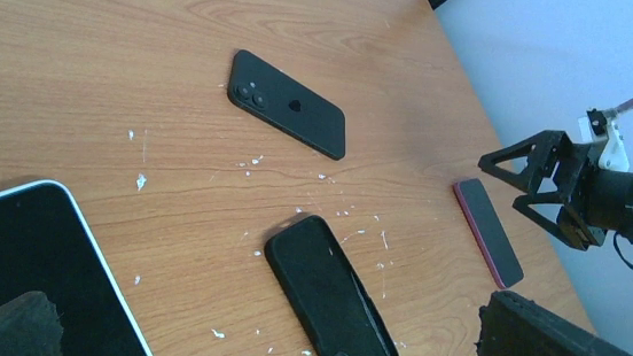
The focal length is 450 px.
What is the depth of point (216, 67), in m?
0.428
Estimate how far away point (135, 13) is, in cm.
39.7
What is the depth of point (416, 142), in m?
0.601
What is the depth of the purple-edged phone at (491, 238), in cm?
57.7
